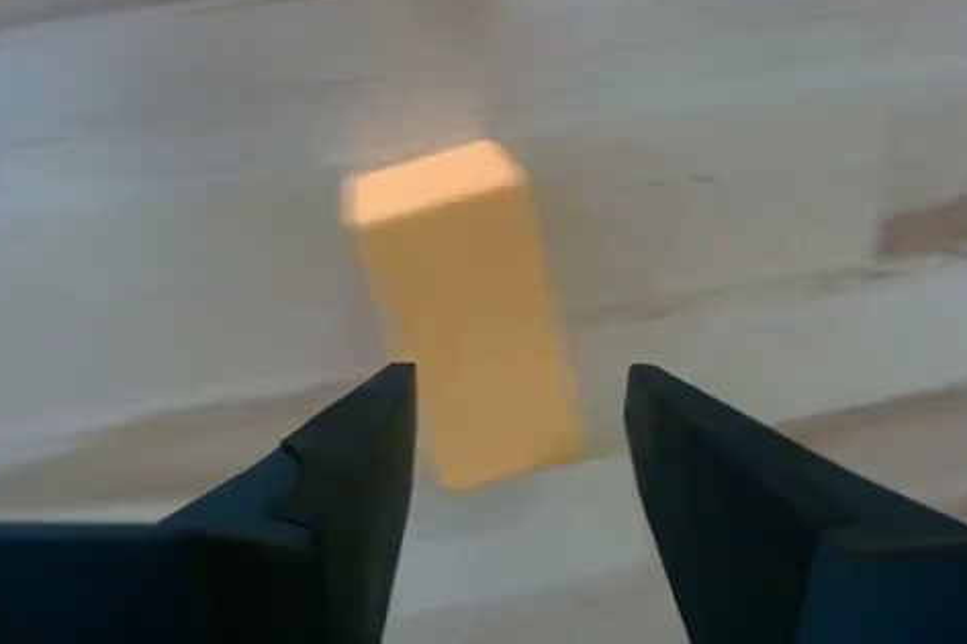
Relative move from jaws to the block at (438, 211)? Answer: 0.016 metres left, 0.030 metres up and 0.008 metres forward, gripper frame.
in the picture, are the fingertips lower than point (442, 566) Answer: No.
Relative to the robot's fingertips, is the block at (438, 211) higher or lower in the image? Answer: In the image, the block at (438, 211) appears higher than the robot's fingertips.
